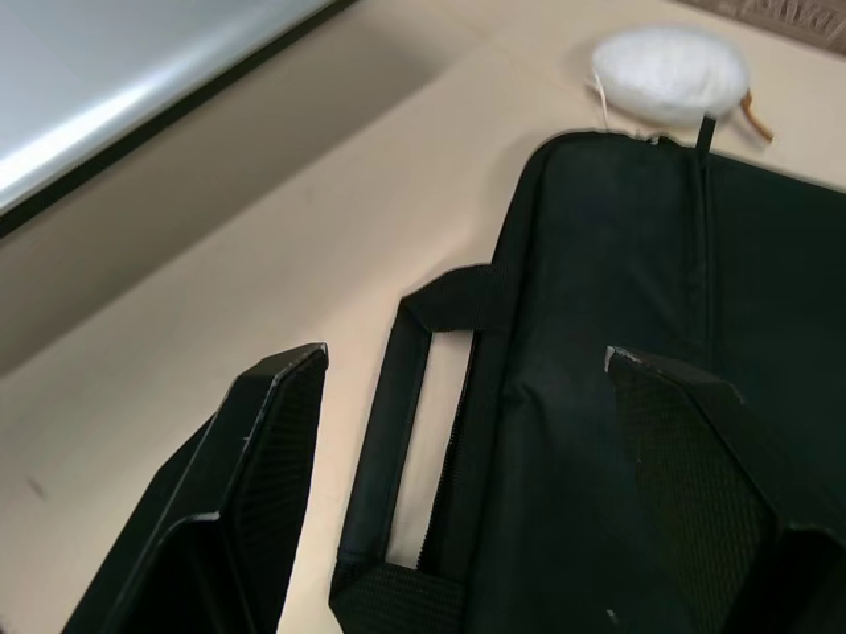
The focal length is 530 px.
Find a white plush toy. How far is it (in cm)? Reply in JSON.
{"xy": [668, 73], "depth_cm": 32.5}
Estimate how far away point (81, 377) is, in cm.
21.3
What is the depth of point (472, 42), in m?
0.33
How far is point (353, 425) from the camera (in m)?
0.21
